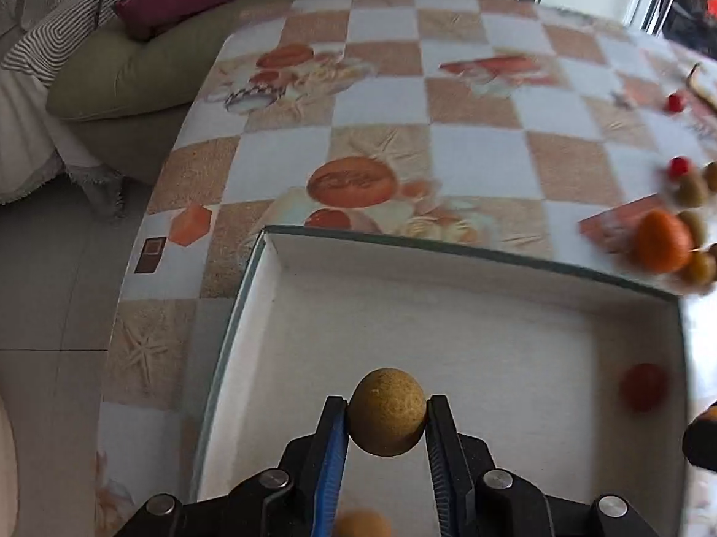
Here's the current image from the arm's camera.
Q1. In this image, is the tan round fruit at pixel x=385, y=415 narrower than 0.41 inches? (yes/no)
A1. No

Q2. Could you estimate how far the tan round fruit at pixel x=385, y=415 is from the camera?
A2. Estimated at 4.2 inches.

